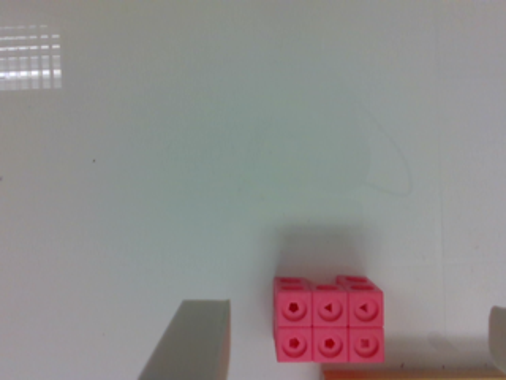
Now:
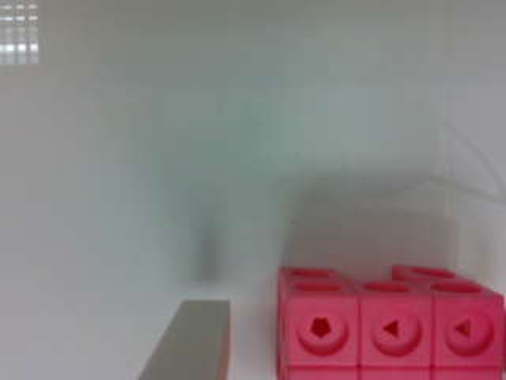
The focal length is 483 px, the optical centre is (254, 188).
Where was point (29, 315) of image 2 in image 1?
[136, 304]
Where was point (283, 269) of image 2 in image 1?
[276, 278]
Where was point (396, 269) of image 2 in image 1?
[337, 277]
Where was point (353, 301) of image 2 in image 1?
[309, 294]
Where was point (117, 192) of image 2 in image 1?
[185, 236]
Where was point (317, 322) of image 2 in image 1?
[291, 305]
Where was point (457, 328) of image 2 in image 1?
[361, 307]
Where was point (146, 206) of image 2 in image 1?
[200, 243]
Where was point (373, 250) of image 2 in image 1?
[326, 267]
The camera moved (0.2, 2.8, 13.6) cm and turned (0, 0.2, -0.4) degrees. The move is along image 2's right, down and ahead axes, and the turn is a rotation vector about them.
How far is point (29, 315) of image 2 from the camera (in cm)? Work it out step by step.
Same point in image 1: (136, 304)
Lens distortion: small
Without the rotation = (136, 304) rotated by (0, -0.2, 0.4) degrees = (133, 303)
Parallax in x = 133 − 29 = 104 px
Pixels from centre = 133 − 254 = -121 px
Depth = (focal length × move right − pixels from centre × move ahead) ÷ parallax = (483 × 0.2 − (-121) × 13.6) ÷ 104 = (96.6 − (-1645.6)) ÷ 104 = 1742.2 ÷ 104 = 16.8 cm
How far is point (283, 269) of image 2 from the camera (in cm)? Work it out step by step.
Same point in image 1: (276, 278)
Lens distortion: small
Without the rotation = (276, 278) rotated by (0, -0.2, 0.4) degrees = (274, 278)
Parallax in x = 274 − 283 = -9 px, too small to triangulate
Depth by eye ≈ 16.3 cm
